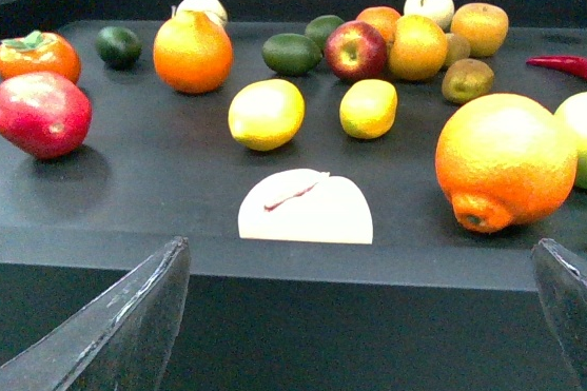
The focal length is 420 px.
Input: The gripper is over the lemon @ x=266, y=113 and must go to the red apple @ x=41, y=112. Which way across the image should it move, left or right?
Output: left
Input: Turning the picture 90 degrees anticlockwise into portrait, which half would hold the larger yellow fruit @ x=505, y=154, the top or bottom?
Output: top
Input: If the image were rotated 180 degrees, which side of the red apple @ x=41, y=112 would the lemon @ x=266, y=113 be on, left or right?
Output: left
Input: Subtracting the camera distance of the lemon @ x=266, y=113 from that of the larger yellow fruit @ x=505, y=154, is the result negative or positive?
Output: negative
